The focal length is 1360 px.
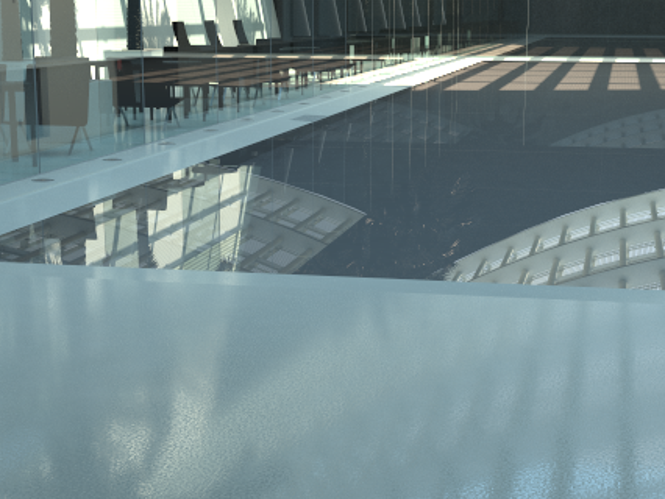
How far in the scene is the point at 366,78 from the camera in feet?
92.4

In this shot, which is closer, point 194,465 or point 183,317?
point 194,465

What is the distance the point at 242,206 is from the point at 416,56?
2477 centimetres

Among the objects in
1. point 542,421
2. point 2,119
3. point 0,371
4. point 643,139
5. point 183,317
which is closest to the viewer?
point 542,421

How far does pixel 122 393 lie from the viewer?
17.4ft

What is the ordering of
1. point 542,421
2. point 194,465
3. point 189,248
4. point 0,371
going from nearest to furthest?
1. point 194,465
2. point 542,421
3. point 0,371
4. point 189,248

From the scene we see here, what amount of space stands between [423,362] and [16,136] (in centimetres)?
700

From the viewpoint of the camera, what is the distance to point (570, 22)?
4282 centimetres

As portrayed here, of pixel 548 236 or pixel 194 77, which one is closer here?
pixel 548 236

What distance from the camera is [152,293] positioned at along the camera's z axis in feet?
23.6

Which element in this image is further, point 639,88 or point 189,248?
point 639,88

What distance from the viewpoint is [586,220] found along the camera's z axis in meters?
10.1

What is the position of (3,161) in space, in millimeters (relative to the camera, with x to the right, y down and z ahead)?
(-2785, -737, 11641)

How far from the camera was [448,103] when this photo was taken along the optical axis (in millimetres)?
22593

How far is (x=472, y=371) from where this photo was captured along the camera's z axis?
18.5 feet

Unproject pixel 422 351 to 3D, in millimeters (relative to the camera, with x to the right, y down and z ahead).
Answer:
(395, 452, 5970)

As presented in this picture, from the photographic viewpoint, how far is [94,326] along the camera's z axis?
6.43 metres

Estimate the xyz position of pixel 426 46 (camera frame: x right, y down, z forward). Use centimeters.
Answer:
(251, -537, 3677)

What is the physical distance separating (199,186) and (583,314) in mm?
5808

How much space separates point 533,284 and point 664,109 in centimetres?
1442

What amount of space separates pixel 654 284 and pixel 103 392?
3640mm

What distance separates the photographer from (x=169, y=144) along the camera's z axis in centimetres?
1517

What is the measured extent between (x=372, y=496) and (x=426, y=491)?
0.58 feet
